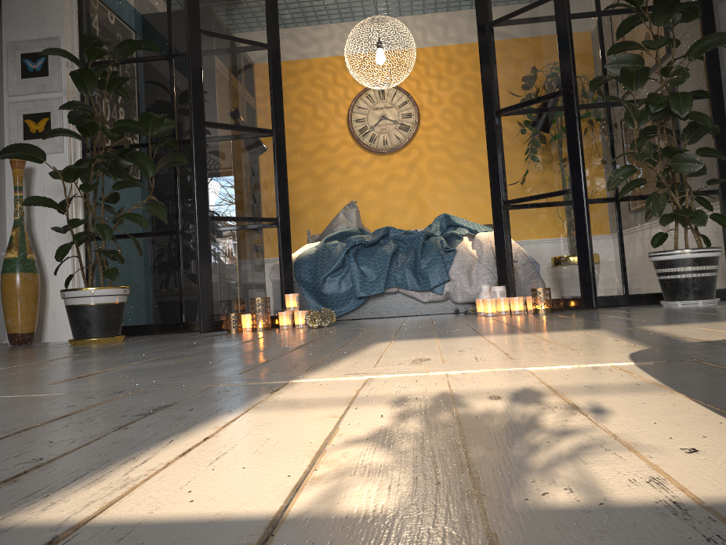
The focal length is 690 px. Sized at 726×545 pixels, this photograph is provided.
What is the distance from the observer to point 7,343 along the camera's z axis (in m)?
4.44

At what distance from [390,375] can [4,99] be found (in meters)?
3.99

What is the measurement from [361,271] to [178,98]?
164cm

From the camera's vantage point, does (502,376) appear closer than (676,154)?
Yes

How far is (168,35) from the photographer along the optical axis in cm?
442

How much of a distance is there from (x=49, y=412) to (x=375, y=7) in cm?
624

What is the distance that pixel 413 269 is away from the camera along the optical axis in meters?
4.66

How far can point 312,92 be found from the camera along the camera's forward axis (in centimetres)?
704

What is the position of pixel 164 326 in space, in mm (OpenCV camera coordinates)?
(-1249, 338, 4363)

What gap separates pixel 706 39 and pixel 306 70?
4343 millimetres

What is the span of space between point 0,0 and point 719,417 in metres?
5.21

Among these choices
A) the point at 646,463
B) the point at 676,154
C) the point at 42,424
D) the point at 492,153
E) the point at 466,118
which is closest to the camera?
the point at 646,463

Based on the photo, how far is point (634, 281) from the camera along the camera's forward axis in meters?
4.14

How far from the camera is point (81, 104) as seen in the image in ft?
12.6

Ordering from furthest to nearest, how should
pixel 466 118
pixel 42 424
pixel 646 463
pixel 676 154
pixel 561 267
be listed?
pixel 466 118 → pixel 561 267 → pixel 676 154 → pixel 42 424 → pixel 646 463

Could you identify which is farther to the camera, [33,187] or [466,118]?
[466,118]

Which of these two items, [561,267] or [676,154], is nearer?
[676,154]

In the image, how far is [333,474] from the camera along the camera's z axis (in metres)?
0.66

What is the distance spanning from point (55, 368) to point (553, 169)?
2.80 metres

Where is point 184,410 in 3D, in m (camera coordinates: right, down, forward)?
(-0.28, 0.22, 1.12)

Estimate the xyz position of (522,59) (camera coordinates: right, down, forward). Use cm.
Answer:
(94, -125, 402)

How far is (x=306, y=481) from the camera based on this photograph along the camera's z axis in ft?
2.12

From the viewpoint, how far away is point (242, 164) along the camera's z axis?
163 inches
